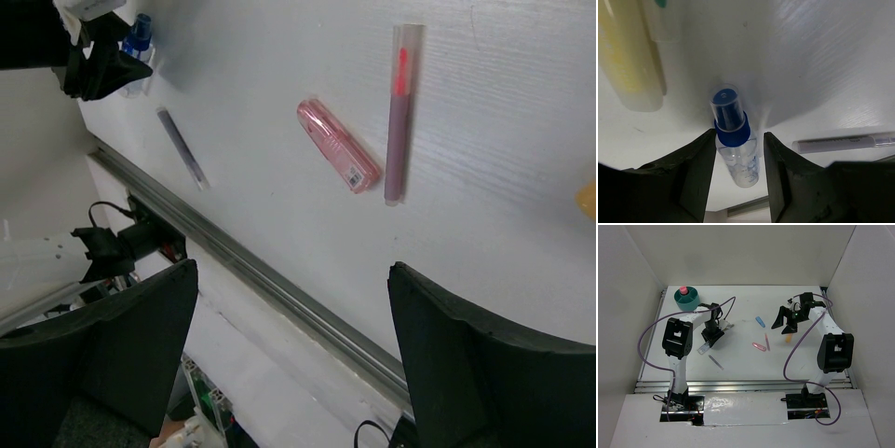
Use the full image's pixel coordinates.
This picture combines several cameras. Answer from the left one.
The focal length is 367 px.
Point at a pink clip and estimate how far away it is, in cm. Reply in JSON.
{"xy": [337, 146], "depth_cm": 27.7}
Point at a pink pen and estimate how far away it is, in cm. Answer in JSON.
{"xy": [401, 112], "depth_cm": 23.1}
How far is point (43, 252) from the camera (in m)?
0.50
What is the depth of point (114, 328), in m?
0.09
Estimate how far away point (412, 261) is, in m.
0.29
